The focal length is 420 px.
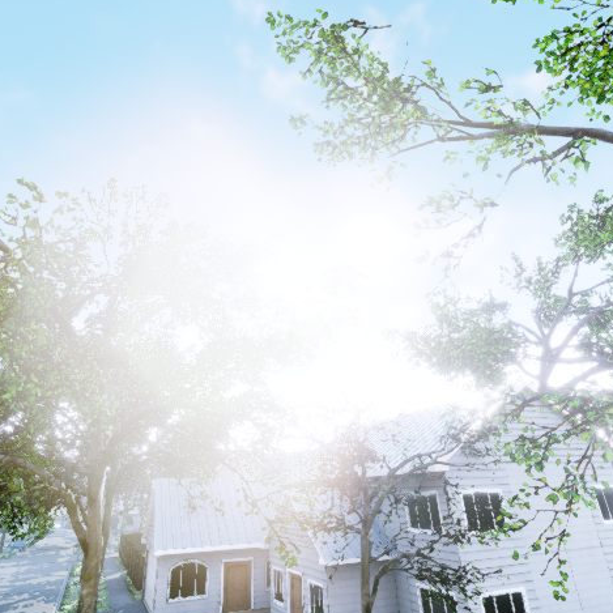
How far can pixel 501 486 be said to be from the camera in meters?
16.3

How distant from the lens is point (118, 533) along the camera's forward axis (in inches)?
2923

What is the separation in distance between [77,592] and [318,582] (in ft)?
72.1

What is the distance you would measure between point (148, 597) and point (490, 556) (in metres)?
18.4

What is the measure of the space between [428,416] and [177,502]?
14508 mm

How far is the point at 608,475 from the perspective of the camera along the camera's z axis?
1903cm

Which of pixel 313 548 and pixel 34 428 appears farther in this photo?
pixel 34 428

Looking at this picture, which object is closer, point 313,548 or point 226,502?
point 313,548

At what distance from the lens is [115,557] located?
4652cm

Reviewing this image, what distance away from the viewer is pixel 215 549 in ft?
71.0

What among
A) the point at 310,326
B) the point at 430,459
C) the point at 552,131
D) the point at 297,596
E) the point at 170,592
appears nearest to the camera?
the point at 310,326

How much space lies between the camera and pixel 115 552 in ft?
168

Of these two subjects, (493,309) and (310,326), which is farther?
(493,309)

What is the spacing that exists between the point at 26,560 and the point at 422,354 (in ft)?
182

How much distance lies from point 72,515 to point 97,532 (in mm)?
887

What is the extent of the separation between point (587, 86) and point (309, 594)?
1884 centimetres

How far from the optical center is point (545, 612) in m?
15.1

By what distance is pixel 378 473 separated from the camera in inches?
707

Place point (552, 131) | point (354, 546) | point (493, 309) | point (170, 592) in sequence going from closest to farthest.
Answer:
point (552, 131)
point (354, 546)
point (170, 592)
point (493, 309)

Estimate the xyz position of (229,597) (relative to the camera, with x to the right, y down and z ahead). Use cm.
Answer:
(-398, 1455, 2162)

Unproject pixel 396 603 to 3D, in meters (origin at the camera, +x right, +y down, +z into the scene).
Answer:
(3.37, 11.30, 16.87)

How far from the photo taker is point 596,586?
16459mm

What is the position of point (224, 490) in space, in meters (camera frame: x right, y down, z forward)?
(-5.04, 10.91, 25.38)
